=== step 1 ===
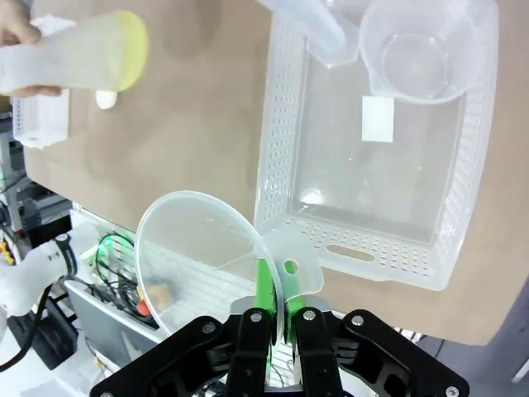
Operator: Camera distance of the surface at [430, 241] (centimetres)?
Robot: 31.9 cm
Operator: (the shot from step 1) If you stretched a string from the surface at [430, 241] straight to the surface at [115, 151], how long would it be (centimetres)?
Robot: 52.5 cm
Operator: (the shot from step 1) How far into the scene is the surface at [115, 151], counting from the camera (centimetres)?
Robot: 49.9 cm
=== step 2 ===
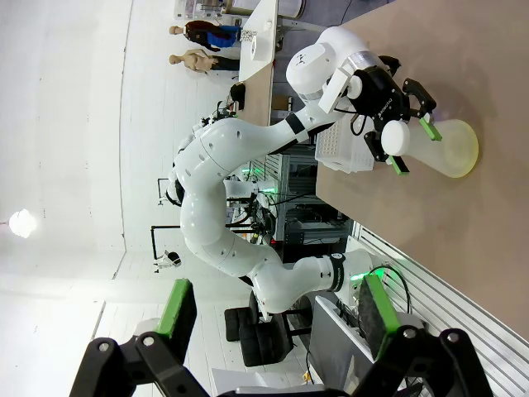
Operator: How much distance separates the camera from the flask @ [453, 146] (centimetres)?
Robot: 41.0 cm
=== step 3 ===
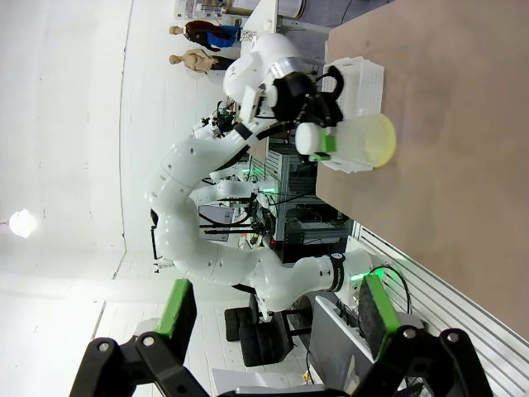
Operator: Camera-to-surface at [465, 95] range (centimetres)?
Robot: 42.9 cm
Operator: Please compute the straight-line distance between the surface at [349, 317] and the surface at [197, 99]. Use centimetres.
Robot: 441.1 cm
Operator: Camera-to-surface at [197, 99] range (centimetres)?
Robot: 461.8 cm
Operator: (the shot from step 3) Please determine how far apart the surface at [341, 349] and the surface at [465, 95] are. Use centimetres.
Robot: 91.5 cm
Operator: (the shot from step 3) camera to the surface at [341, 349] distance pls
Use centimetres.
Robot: 97.8 cm
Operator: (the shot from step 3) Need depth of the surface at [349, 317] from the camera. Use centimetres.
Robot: 101.4 cm
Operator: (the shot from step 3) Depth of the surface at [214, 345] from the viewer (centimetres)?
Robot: 297.5 cm
